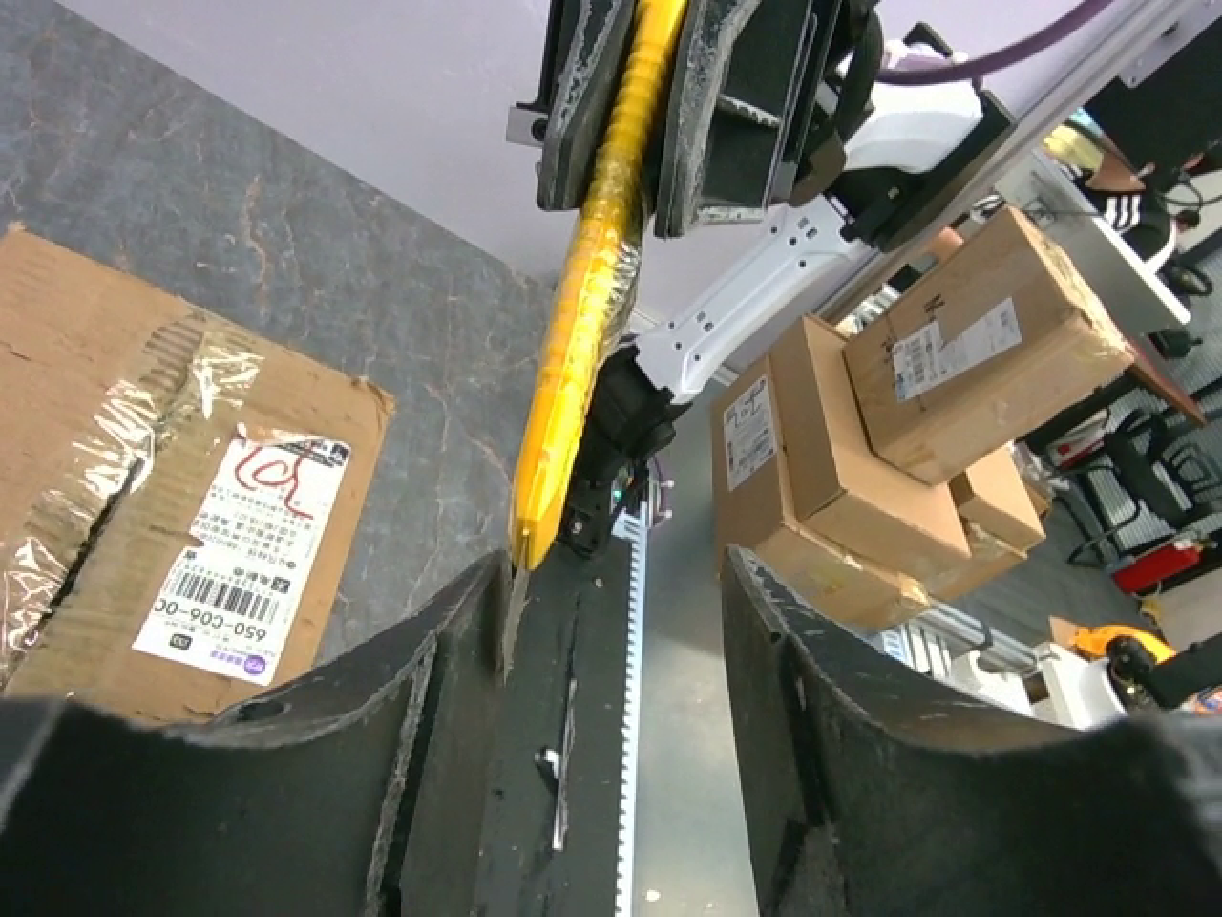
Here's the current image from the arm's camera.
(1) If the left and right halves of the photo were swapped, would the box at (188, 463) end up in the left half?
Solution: No.
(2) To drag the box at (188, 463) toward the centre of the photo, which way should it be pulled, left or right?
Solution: Right.
